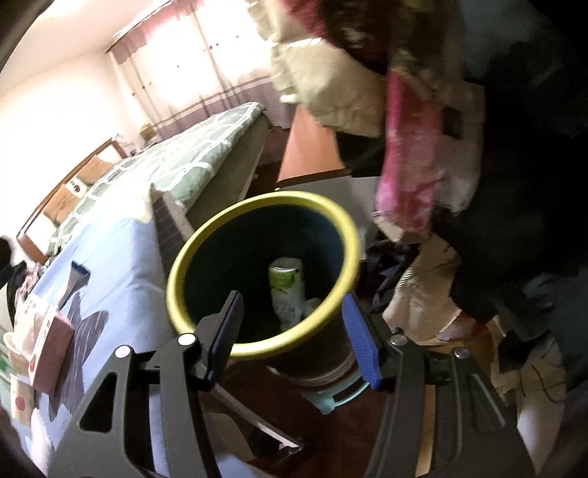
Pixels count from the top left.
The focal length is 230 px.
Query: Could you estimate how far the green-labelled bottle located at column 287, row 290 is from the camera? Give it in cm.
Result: Approx. 34.6 centimeters
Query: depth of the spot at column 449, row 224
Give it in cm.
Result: Approx. 18.0 centimeters
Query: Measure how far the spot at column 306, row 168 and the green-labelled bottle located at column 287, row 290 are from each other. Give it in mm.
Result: Approx. 396 millimeters
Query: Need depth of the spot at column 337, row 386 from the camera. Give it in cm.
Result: Approx. 41.9 centimeters
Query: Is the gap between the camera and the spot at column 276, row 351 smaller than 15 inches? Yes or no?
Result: Yes
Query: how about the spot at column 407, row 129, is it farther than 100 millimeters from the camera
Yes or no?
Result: Yes
